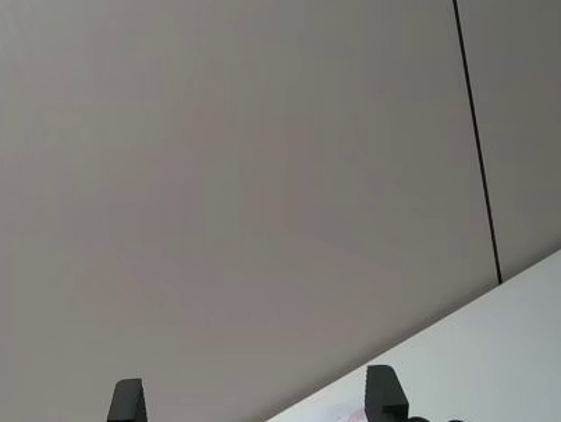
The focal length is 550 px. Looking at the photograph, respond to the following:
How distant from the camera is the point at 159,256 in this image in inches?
15.12

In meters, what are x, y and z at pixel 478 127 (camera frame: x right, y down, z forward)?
(0.181, -0.077, 0.523)

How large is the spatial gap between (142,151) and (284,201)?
0.394 feet

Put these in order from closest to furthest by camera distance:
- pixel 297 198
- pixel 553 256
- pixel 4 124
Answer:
pixel 4 124, pixel 297 198, pixel 553 256

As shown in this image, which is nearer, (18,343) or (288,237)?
(18,343)

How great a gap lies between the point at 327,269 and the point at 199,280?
0.114m

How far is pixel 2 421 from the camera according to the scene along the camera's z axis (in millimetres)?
344

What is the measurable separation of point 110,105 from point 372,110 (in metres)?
0.216

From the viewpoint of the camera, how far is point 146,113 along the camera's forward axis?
1.194ft

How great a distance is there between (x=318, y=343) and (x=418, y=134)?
0.199 m

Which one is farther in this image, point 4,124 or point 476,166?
point 476,166

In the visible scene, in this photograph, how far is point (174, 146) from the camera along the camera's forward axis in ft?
1.240

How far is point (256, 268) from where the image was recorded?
1.398 ft

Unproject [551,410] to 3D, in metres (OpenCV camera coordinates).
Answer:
(0.186, 0.137, 0.397)

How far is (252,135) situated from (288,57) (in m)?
0.065

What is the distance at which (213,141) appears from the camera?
39.2 cm

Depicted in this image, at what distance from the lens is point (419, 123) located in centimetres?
48.7

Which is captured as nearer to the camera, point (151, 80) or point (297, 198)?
point (151, 80)

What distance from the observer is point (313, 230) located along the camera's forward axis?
1.471 feet

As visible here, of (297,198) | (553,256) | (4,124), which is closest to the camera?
(4,124)

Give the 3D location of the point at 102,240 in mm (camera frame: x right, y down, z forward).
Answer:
(-120, 20, 362)

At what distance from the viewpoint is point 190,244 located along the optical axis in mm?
395

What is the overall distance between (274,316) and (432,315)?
0.172m
